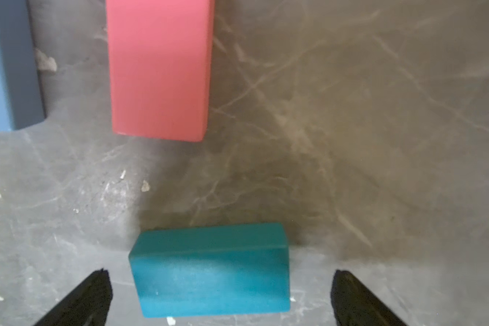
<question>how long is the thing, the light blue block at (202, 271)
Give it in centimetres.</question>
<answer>About 5.8 cm</answer>
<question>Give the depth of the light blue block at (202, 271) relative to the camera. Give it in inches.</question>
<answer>About 3.6 in</answer>
